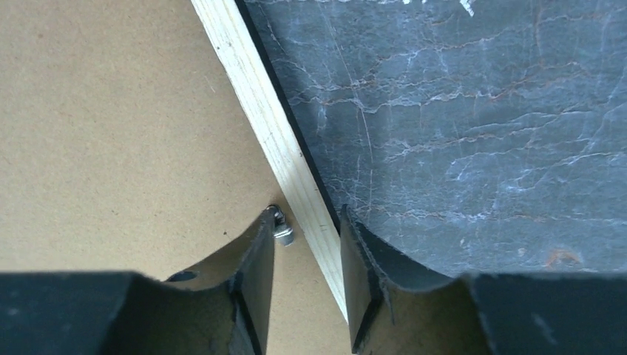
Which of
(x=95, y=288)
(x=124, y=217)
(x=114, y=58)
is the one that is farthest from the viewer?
(x=124, y=217)

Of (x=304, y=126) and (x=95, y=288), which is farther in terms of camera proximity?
(x=304, y=126)

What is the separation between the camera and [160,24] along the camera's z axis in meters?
0.13

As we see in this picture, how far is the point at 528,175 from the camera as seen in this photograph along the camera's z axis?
15.4 cm

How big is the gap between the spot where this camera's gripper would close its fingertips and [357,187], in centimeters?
2.8

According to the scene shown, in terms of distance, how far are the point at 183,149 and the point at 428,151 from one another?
0.12 metres

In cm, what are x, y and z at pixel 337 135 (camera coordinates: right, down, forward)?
(1.2, -2.0, 14.9)

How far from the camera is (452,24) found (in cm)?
13.2

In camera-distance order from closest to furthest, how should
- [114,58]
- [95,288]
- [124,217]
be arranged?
[95,288], [114,58], [124,217]

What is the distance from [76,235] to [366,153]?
0.506ft

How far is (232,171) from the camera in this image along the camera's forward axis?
152 mm

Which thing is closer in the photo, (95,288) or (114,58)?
(95,288)

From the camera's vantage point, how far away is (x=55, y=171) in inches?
6.02

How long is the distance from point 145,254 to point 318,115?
4.57 inches

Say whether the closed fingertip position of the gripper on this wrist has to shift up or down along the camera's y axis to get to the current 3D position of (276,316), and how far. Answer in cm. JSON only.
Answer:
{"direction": "down", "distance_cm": 6.2}

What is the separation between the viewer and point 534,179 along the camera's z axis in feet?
0.51

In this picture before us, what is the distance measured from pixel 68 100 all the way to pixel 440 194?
179mm

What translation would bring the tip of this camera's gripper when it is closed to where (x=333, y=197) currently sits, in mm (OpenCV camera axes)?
(12, -8, 11)

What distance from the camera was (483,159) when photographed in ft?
0.50

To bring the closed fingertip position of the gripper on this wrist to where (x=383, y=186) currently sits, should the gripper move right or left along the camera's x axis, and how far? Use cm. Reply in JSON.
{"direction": "right", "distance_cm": 3.7}

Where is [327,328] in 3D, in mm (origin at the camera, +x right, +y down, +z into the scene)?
(9, 88, 186)

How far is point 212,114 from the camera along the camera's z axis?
14.2 cm

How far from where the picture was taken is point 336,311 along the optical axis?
183 millimetres

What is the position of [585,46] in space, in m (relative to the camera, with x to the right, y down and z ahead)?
(0.115, -0.056, 0.134)

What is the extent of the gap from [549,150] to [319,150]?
109mm

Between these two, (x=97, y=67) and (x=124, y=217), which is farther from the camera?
(x=124, y=217)

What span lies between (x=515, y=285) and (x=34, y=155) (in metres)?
0.20
